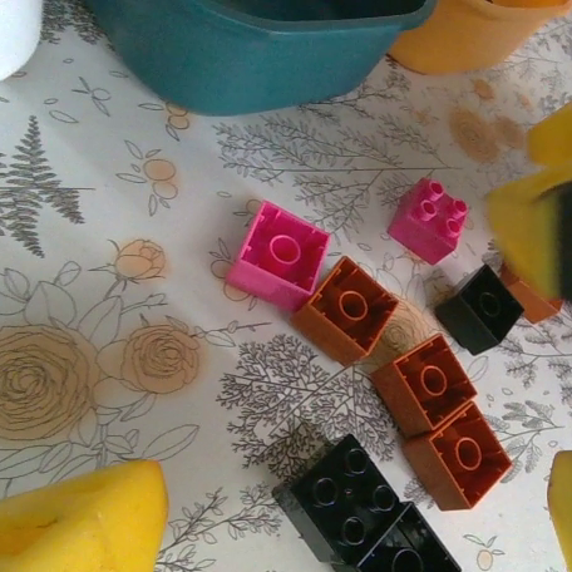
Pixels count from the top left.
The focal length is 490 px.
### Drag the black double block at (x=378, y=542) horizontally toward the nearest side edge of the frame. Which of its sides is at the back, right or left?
Left

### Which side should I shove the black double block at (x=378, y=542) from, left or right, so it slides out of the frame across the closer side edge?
Left

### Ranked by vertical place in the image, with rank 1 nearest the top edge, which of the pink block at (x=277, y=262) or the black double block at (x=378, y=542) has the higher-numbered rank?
The black double block

